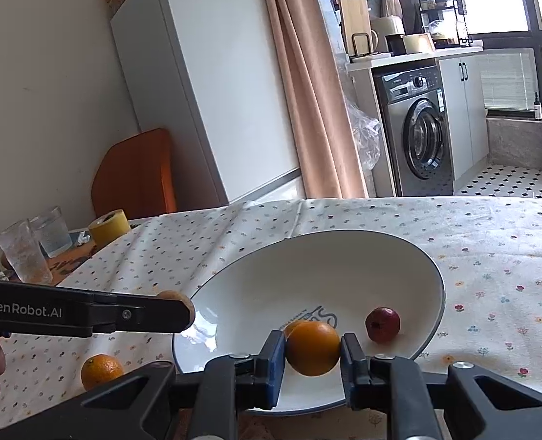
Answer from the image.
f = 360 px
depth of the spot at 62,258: 71.8 cm
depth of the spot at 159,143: 125.8 cm
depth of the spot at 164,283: 44.6 cm
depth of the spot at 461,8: 207.5 cm
